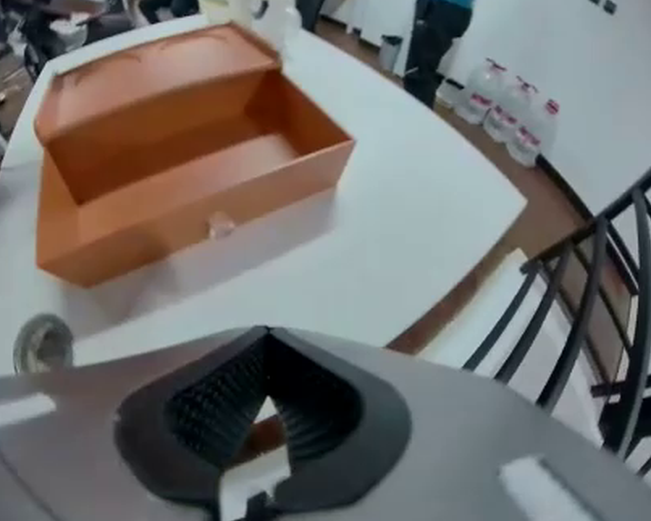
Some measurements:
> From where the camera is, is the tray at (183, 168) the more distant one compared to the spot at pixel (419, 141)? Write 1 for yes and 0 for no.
0
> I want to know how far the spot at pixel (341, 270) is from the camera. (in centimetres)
I'd say 20.5 centimetres.
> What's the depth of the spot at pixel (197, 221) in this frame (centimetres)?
Maybe 16.6 centimetres.
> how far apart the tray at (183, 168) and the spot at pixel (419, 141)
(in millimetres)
~289 millimetres
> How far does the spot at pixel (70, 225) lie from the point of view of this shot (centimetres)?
The spot at pixel (70, 225) sits about 14.9 centimetres away.
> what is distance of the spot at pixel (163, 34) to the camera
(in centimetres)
Looks like 28.1 centimetres.
